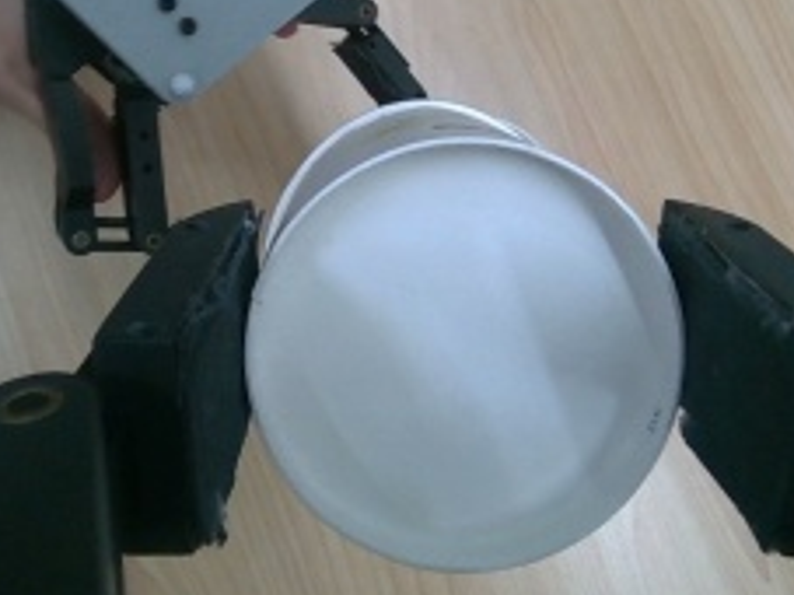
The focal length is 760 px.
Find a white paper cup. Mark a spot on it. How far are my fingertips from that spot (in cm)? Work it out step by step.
Where the fingertips would meet: at (450, 257), depth ~ 11.2 cm
White paper cup: at (466, 316), depth ~ 8.8 cm
Ahead = object depth - fingertip depth = 8.8 - 11.2 = -2.4 cm
Right of the fingertips ~ 0.0 cm
Down from the fingertips ~ 0.6 cm
Straight-line distance = sqrt(ahead**2 + right**2 + down**2) = sqrt((-2.4)**2 + 0.0**2 + 0.6**2) = 2.5 cm
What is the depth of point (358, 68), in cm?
27.5
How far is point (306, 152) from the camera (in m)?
0.38
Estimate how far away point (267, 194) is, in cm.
37.9
